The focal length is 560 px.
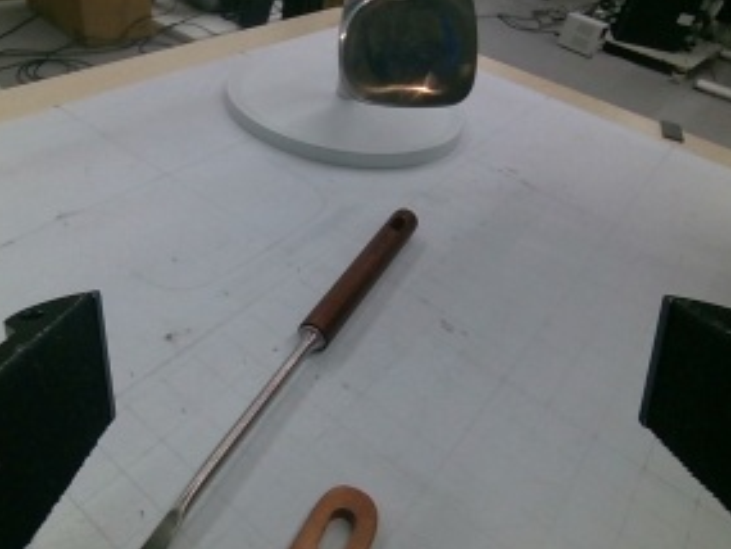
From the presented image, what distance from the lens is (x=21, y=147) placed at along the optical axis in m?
0.365

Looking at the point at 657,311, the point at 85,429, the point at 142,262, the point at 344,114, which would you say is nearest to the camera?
the point at 85,429

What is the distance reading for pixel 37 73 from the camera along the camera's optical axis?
5.863 feet

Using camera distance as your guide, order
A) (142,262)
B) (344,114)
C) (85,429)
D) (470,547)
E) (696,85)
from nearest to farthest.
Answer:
1. (85,429)
2. (470,547)
3. (142,262)
4. (344,114)
5. (696,85)

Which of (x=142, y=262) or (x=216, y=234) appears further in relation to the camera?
(x=216, y=234)

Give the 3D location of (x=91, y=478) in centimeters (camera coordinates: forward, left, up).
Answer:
(20.7, 10.7, -8.0)

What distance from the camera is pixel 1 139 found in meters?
0.368

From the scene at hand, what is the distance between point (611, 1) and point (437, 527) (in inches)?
144.32

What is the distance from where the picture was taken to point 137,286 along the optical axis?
28.8 cm

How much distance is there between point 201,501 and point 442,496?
0.321 feet

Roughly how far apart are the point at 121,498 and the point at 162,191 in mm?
211

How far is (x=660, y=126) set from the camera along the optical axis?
0.632 metres

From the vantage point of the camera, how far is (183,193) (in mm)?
357

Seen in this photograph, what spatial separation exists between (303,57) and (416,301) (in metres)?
0.331

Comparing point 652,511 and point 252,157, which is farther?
point 252,157

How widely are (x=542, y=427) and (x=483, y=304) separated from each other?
0.083 meters

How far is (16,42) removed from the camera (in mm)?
1939

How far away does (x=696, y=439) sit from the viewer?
83 mm

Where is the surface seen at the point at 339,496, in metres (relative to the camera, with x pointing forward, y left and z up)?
(0.215, 0.010, -0.086)

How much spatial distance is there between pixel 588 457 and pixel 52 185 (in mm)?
340

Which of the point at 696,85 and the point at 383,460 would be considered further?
the point at 696,85

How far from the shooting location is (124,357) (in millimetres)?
252

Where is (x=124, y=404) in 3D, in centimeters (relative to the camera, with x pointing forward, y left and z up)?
(23.4, 10.5, -5.7)
